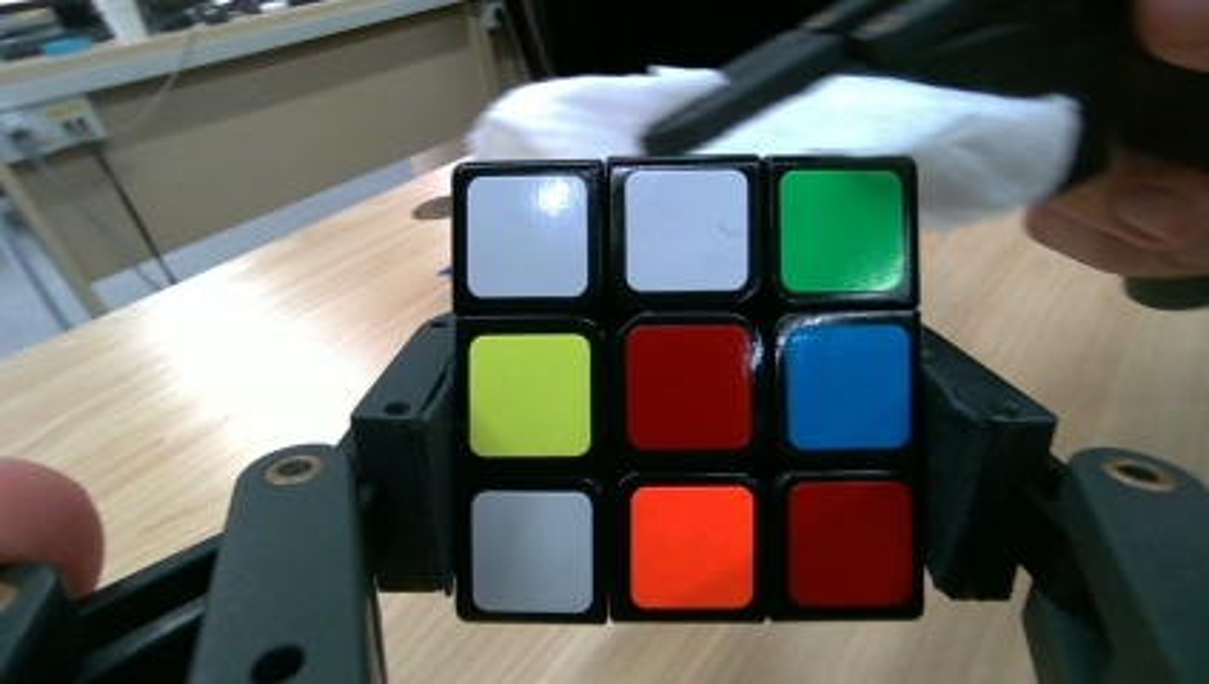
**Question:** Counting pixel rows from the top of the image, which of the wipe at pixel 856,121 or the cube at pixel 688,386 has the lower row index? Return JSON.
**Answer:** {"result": "the wipe"}

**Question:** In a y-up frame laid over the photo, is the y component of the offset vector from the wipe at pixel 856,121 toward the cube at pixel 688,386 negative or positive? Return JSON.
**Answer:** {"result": "negative"}

